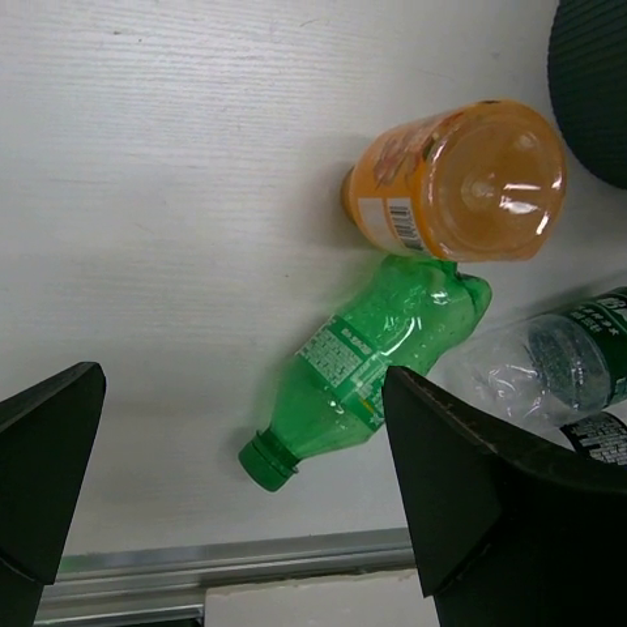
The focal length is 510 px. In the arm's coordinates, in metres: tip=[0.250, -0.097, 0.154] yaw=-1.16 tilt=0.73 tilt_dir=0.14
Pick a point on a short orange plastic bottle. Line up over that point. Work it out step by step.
Short orange plastic bottle: pixel (465, 183)
Spot straight below the gripper: (191, 302)
Gap right in the picture ≈ 0.088 m
Gap up in the picture ≈ 0.058 m
Picture right, in the arm's axes = (cos(yaw), sin(yaw)) = (cos(-1.16), sin(-1.16)) = (0.399, -0.917)
Picture up, in the arm's axes = (-sin(yaw), cos(yaw)) = (0.917, 0.399)
Move = gap right · picture right + gap up · picture up = 0.088 · (0.399, -0.917) + 0.058 · (0.917, 0.399) = (0.088, -0.058) m
Target = tip + move = (0.250, -0.097) + (0.088, -0.058) = (0.338, -0.155) m
Distance to move = √(0.088² + (-0.058)²) = 0.105 m
Already lined up (within 0.02 m)? 0.105 ≥ 0.02, so no
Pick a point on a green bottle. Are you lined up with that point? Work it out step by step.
Green bottle: pixel (418, 307)
Spot straight below the gripper: (191, 302)
Gap right in the picture ≈ 0.110 m
Gap up in the picture ≈ 0.001 m
Picture right, in the arm's axes = (cos(yaw), sin(yaw)) = (cos(-1.16), sin(-1.16)) = (0.399, -0.917)
Picture up, in the arm's axes = (-sin(yaw), cos(yaw)) = (0.917, 0.399)
Move = gap right · picture right + gap up · picture up = 0.110 · (0.399, -0.917) + 0.001 · (0.917, 0.399) = (0.045, -0.100) m
Target = tip + move = (0.250, -0.097) + (0.045, -0.100) = (0.295, -0.197) m
Distance to move = √(0.045² + (-0.100)²) = 0.110 m
Lined up (within 0.02 m)? 0.110 ≥ 0.02, so no
